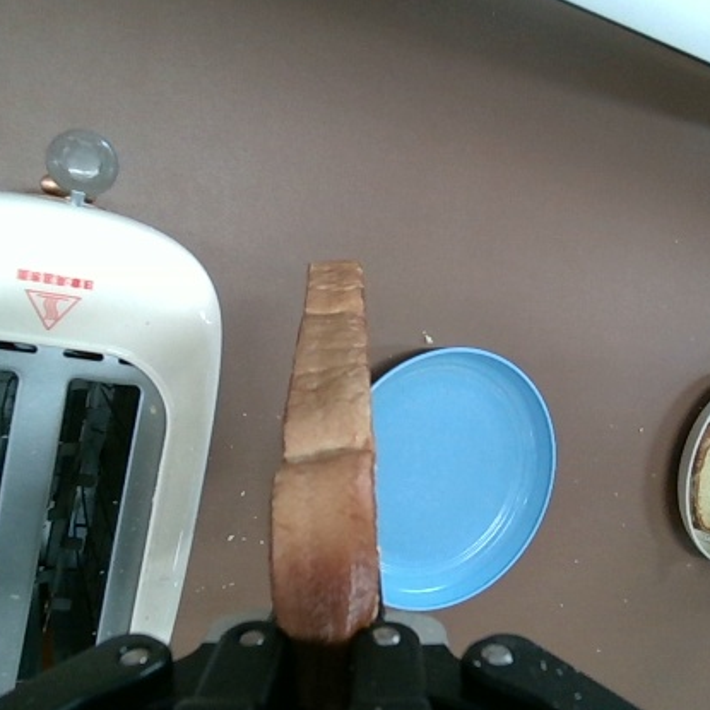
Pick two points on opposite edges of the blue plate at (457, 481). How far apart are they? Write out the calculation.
Physical size ≈ 19.5 cm
Edges: (460, 348), (472, 598)
Size in the image = sqrt((472 - 460)^2 + (598 - 348)^2) = 250 px
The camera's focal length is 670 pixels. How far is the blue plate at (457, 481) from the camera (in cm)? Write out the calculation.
Distance from the camera = focal length * physical size / size in the image = 670 * 19.5 / 250 = 52.3 cm
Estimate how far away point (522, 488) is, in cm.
53.0
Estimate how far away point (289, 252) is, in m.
0.432
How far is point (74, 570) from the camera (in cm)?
25.2
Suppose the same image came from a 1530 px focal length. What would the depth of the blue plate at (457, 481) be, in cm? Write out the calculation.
Distance from the camera = focal length * physical size / size in the image = 1530 * 19.5 / 250 = 119.3 cm
